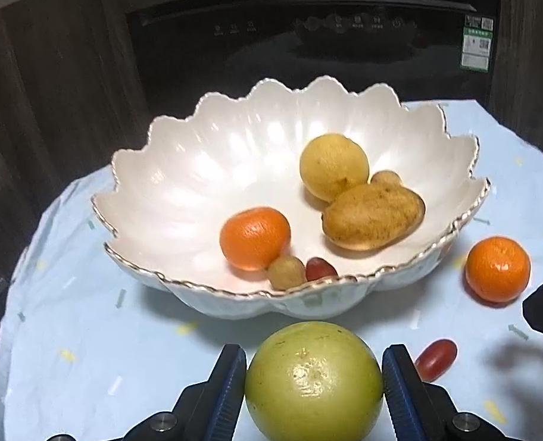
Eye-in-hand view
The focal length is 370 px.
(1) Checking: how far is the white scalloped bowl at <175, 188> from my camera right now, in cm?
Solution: 31.1
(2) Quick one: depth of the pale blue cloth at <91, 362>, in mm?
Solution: 209
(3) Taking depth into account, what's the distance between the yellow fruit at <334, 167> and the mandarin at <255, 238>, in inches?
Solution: 3.2
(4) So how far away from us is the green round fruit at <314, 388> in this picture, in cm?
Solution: 9.4
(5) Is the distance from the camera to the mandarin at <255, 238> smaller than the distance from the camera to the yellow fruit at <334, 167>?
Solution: Yep.
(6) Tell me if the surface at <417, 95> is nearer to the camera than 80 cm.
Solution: Yep.
